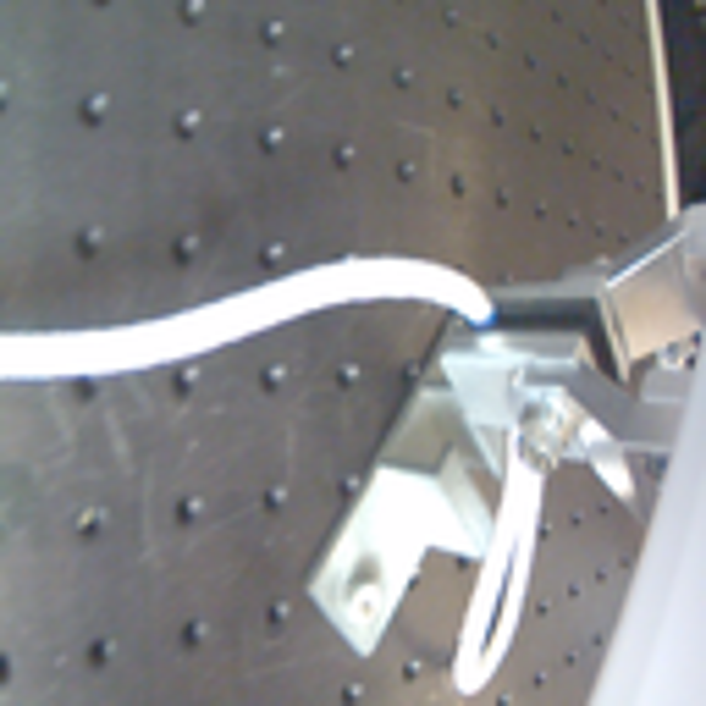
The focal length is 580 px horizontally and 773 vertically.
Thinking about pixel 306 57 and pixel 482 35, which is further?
pixel 482 35

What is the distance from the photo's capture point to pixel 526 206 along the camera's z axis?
22.1 centimetres

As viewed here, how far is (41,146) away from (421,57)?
126 mm

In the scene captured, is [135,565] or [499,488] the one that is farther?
[499,488]

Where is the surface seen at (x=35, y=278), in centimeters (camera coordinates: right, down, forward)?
(-7.0, -1.2, 11.8)

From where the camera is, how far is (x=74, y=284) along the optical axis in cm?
12.3

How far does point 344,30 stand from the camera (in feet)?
0.558

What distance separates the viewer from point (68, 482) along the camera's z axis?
0.121 metres

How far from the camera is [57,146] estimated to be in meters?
0.121

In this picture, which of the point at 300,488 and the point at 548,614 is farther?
the point at 548,614

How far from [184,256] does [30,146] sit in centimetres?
4.3

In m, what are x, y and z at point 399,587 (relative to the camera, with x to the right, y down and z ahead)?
(0.016, 0.055, 0.174)

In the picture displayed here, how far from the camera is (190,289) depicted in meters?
0.140

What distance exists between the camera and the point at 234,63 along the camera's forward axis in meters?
0.148

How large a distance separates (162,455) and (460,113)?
0.136m

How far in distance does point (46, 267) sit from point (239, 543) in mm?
71

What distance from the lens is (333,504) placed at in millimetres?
164
